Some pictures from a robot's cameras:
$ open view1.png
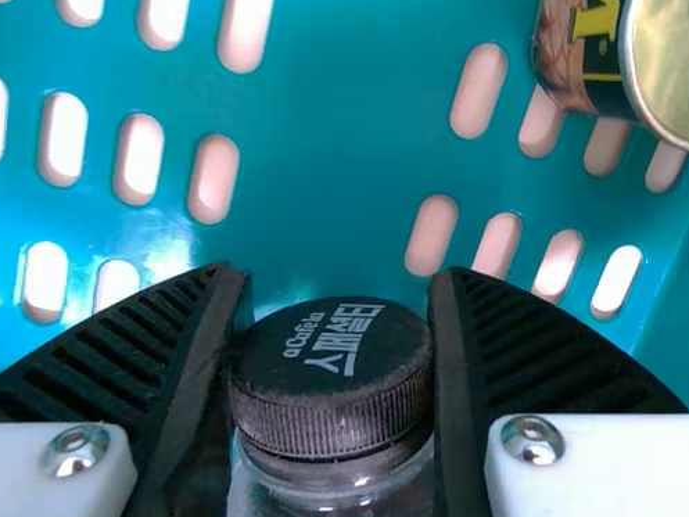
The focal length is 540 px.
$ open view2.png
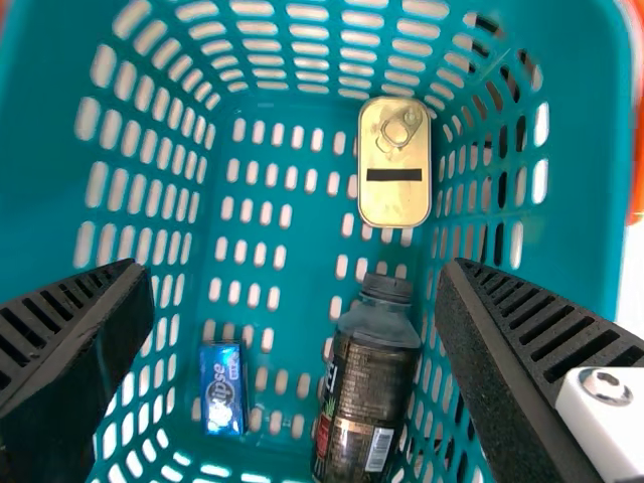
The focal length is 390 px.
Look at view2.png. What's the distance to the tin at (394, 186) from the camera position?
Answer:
12.0 inches
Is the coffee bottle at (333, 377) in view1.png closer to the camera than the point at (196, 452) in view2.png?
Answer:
Yes
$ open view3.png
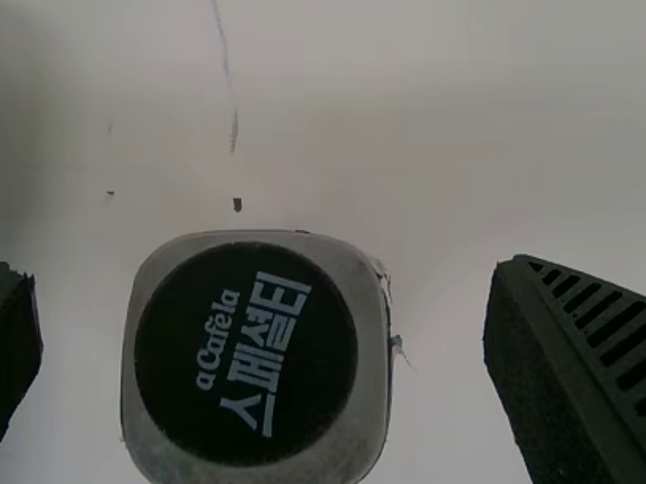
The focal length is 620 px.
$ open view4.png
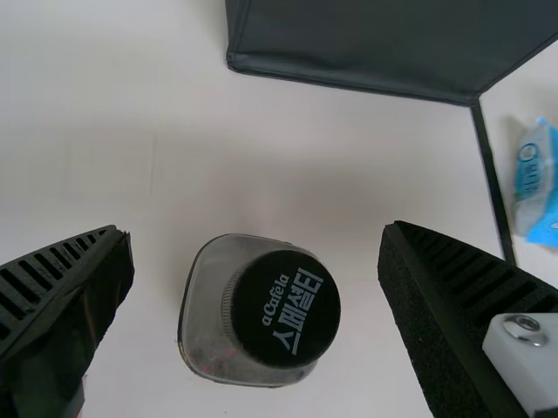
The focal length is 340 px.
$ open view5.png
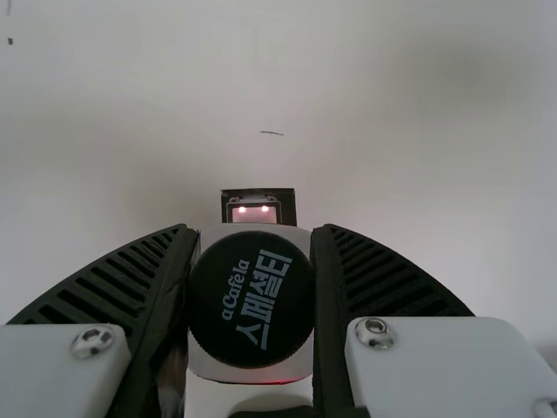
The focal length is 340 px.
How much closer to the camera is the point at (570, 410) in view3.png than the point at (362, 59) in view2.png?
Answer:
7.6 inches
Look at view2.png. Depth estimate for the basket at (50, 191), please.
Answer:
7.2 inches
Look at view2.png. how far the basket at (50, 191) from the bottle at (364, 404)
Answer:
9.2 inches
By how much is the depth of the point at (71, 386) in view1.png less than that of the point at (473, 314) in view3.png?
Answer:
7.6 inches
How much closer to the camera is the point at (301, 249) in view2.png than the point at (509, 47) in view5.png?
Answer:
2.1 inches
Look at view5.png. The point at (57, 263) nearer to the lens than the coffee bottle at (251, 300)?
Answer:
No
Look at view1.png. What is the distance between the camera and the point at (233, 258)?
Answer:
5.5 inches
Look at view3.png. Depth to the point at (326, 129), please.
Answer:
11.5 inches
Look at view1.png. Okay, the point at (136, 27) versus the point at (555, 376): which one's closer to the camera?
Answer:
The point at (555, 376)
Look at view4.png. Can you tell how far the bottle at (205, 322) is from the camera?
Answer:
5.5 inches
